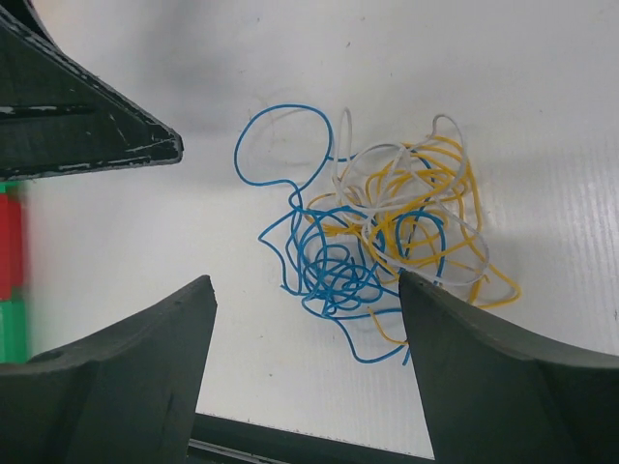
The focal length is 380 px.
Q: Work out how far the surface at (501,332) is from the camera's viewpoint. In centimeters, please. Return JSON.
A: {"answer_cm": 8.5}
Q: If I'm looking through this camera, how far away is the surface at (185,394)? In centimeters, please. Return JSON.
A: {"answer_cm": 11.2}
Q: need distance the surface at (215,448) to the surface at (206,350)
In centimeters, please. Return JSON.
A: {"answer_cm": 22.4}
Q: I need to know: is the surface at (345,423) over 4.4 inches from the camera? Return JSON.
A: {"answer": true}
